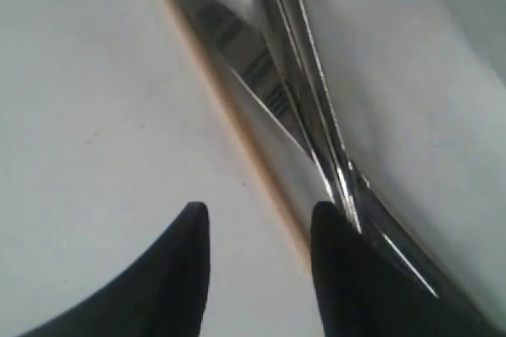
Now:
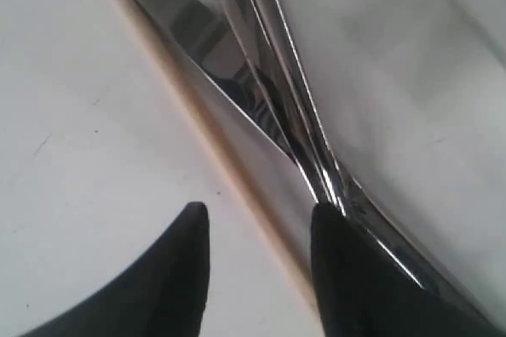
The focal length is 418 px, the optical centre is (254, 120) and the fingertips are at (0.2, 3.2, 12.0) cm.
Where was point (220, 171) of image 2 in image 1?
[246, 165]
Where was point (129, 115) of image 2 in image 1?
[172, 112]
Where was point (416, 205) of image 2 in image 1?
[417, 202]
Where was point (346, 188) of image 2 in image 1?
[357, 184]
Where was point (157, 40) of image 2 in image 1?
[202, 50]
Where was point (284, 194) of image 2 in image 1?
[302, 188]
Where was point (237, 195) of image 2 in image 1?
[261, 187]
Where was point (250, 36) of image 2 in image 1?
[281, 49]
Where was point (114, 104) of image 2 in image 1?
[160, 101]
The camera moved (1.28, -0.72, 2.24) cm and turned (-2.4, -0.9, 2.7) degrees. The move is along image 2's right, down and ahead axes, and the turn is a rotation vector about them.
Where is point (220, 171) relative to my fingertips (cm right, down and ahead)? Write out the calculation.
In image 1: (246, 165)
Lens distortion: small
Corrected for the turn = (246, 165) rotated by (2.4, 0.9, -2.7) degrees = (254, 148)
Shift in x = 254 - 220 = 34 px
Pixels from centre = 254 - 254 = 0 px
Depth = (focal length * move right - pixels from centre * move ahead) / shift = (418 * 1.28 - 0 * 2.24) / 34 = (535.04 - 0) / 34 = 535.04 / 34 = 15.7 cm
Right of the camera = (x - centre x) * depth / focal length = (220 - 254) * 15.7 / 418 = -1.3 cm
Down from the camera = (y - centre y) * depth / focal length = (171 - 120) * 15.7 / 418 = 1.9 cm
From the fingertips = (right, down, depth) - fingertips = (-1.3, 1.9, 15.7) - (0.2, 3.2, 12.0) = (-1.5, -1.3, 3.7) cm
Would the fingertips close on that exact spot? no
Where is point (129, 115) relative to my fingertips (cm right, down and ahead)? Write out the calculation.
In image 1: (172, 112)
Lens distortion: small
Corrected for the turn = (172, 112) rotated by (2.4, 0.9, -2.7) degrees = (178, 98)
Shift in x = 178 - 129 = 49 px
Pixels from centre = 178 - 254 = -76 px
Depth = (focal length * move right - pixels from centre * move ahead) / shift = (418 * 1.28 - (-76) * 2.24) / 49 = (535.04 - (-170.24)) / 49 = 705.28 / 49 = 14.4 cm
Right of the camera = (x - centre x) * depth / focal length = (129 - 254) * 14.4 / 418 = -4.3 cm
Down from the camera = (y - centre y) * depth / focal length = (115 - 120) * 14.4 / 418 = -0.2 cm
From the fingertips = (right, down, depth) - fingertips = (-4.3, -0.2, 14.4) - (0.2, 3.2, 12.0) = (-4.5, -3.4, 2.4) cm
Would the fingertips close on that exact spot? no
